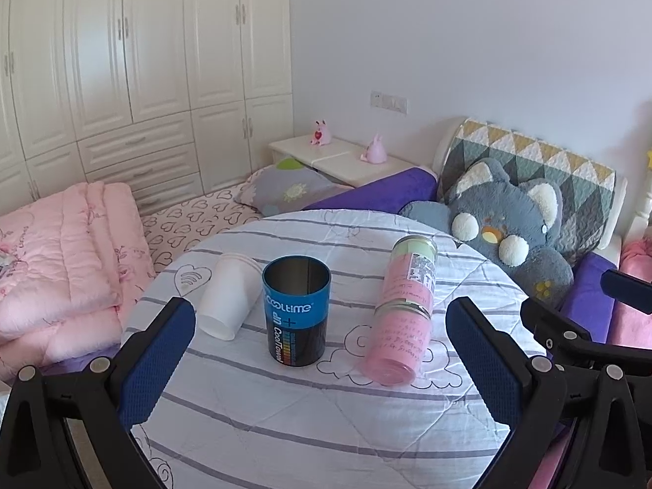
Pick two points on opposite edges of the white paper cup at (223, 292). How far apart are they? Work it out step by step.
Physical size ≈ 6.0 cm
Edges: (206, 284), (252, 307)
Size in the image = √((252 − 206)² + (307 − 284)²) = 51 px
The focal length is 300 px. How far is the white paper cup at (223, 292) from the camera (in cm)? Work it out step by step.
Depth = focal length × physical size ÷ size in the image = 300 × 6.0 ÷ 51 = 35.3 cm
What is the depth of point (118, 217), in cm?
103.8
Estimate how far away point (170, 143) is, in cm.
178.2
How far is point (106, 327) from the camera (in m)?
0.616
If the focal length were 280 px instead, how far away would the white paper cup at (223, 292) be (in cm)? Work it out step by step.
Depth = focal length × physical size ÷ size in the image = 280 × 6.0 ÷ 51 = 32.9 cm
